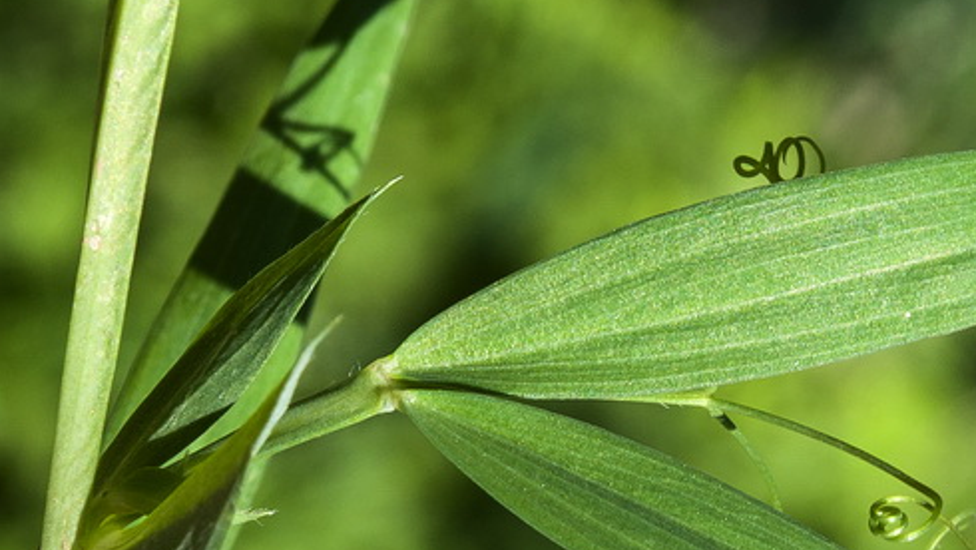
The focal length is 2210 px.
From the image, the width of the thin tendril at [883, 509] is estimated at 0.6 centimetres.
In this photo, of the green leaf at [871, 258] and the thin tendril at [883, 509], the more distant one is the thin tendril.
